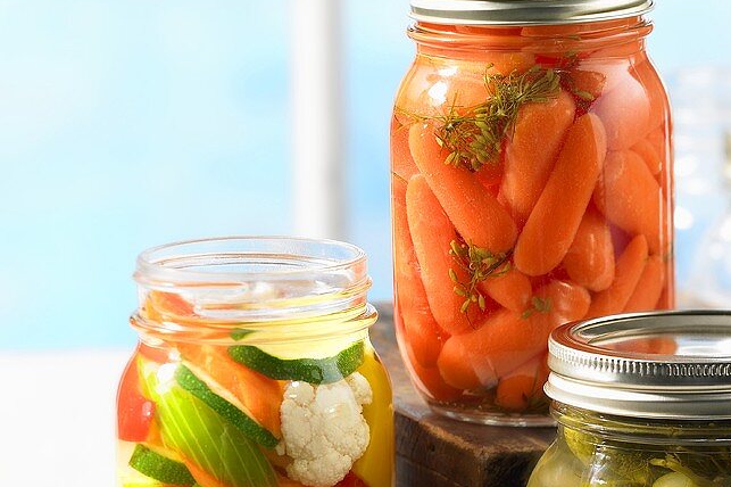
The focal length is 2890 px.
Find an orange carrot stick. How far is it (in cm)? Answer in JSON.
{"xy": [412, 286], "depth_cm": 76.7}
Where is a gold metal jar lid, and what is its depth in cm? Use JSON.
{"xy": [705, 365], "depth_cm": 67.3}
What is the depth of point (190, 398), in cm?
72.0
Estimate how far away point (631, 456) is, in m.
0.686
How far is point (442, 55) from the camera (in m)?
0.752
